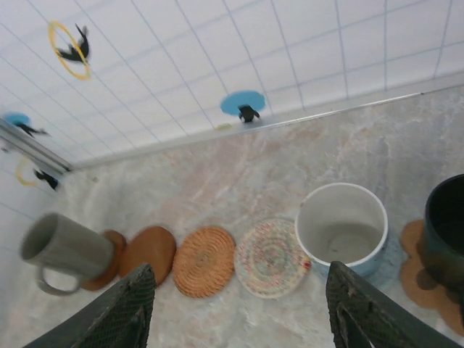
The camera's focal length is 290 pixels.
Relative to the black cup, is a leftward gripper move in the camera view a move away from or toward it? -> Away from.
If this photo were flipped top-to-bottom, on which side of centre would the black cup be: right or left? -> Right.
